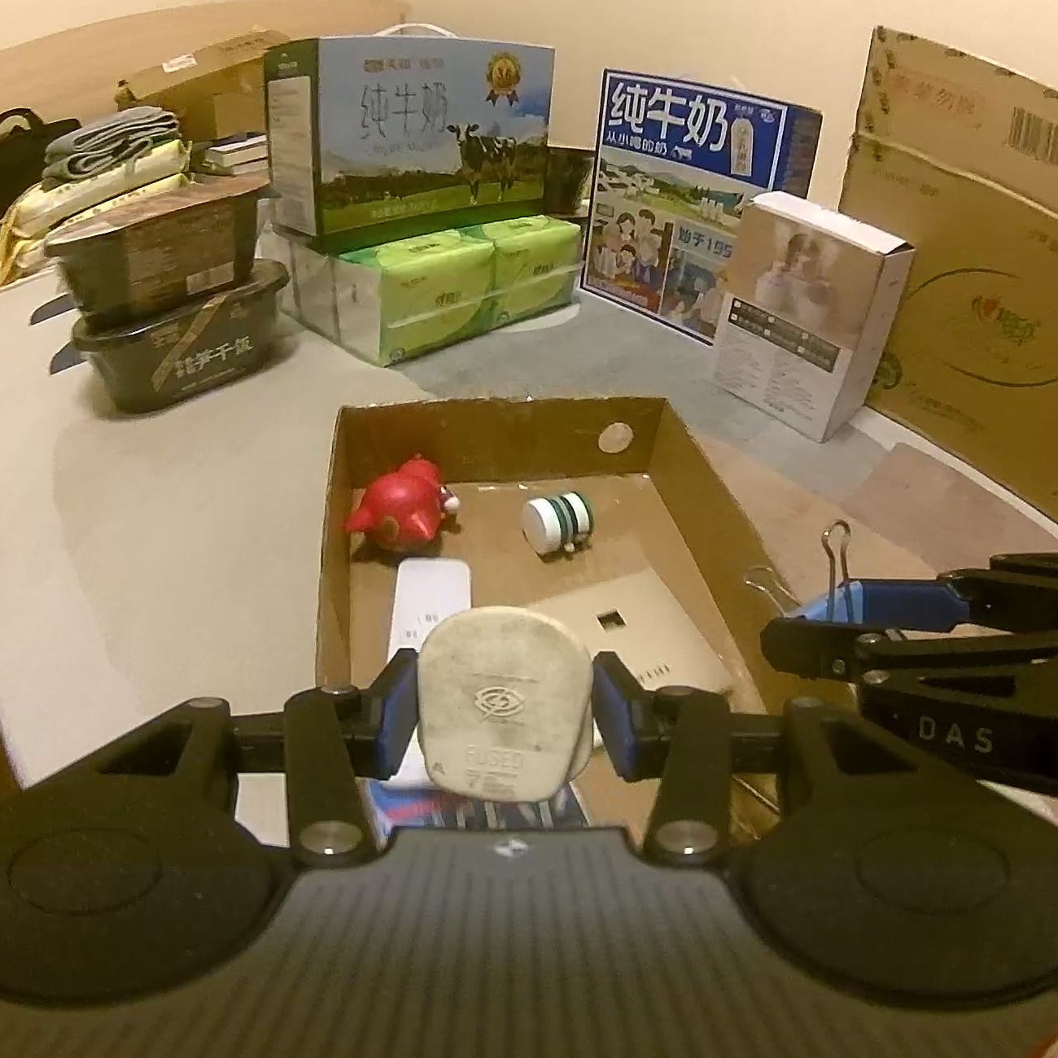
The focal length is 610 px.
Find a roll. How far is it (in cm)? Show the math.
Pixel: (557, 522)
Edges: (523, 532), (593, 517)
Apparent size = √((593 − 523)² + (532 − 517)²) = 72 px
Actual size ≈ 4.1 cm
Depth = focal length × actual size ÷ apparent size = 610 × 4.1 ÷ 72 = 34.7 cm
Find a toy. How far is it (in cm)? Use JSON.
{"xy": [400, 509], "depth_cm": 32.1}
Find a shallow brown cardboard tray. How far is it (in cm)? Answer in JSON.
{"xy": [697, 456], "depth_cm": 35.2}
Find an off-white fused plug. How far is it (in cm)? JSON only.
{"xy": [506, 701], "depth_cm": 13.6}
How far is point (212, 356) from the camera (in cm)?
46.3
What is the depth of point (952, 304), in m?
0.43
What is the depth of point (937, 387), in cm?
48.3
